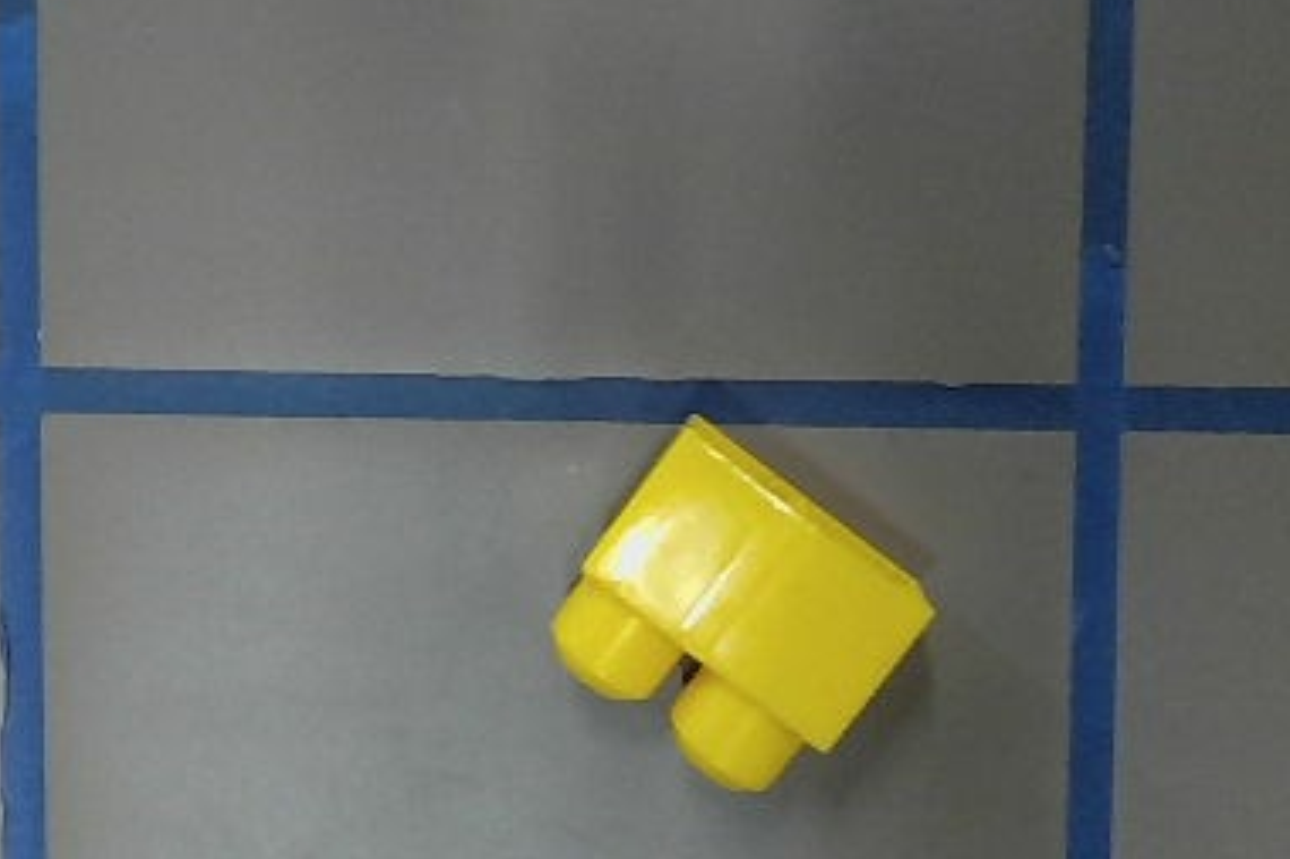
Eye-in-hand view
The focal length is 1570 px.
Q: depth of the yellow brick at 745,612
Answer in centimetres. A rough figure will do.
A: about 32 centimetres
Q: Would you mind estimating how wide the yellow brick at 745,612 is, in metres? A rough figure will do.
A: about 0.06 metres
